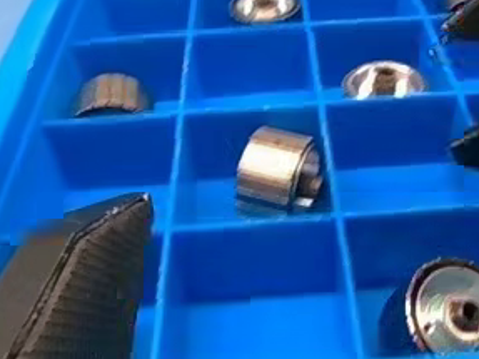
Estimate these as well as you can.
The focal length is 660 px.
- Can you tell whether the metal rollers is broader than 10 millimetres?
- Yes
